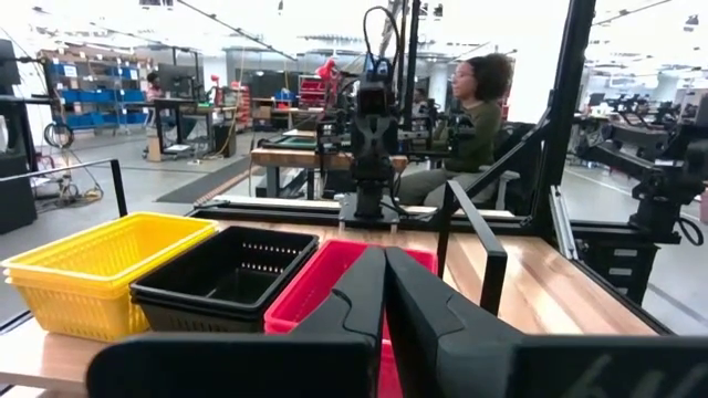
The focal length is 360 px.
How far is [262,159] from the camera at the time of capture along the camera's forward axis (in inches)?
67.66

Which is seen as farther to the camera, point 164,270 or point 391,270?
point 164,270

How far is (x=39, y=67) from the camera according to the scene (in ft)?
10.18

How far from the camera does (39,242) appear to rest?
2303 millimetres

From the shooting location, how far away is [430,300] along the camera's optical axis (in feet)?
0.23

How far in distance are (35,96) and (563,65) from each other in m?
4.02

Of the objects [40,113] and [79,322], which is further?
[40,113]

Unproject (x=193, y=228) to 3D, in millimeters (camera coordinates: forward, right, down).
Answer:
(411, -188, 30)

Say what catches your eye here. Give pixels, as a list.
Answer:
- person (476, 111)

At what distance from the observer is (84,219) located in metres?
2.74

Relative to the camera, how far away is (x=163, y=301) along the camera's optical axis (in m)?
0.28

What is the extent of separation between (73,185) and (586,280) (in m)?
3.99

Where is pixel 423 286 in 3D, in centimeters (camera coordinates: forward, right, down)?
(7.6, 1.4, 1.8)

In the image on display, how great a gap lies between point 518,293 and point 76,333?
51.8 centimetres

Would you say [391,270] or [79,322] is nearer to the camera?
[391,270]

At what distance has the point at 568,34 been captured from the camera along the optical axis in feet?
2.09

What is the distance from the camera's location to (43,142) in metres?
3.14
